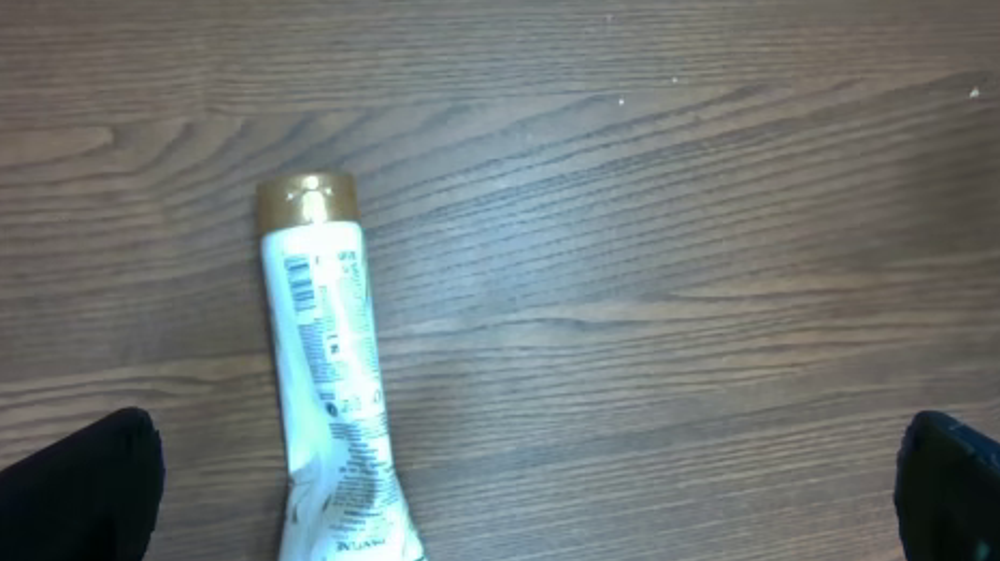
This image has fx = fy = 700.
[request] how far forward along the tool axis is the tube at (351, 538) relative to the finger tips
I need it in mm.
[reply] 138 mm
[request] Operator question: is the tube at (351, 538) on the right of the gripper? (Y/N)
[reply] N
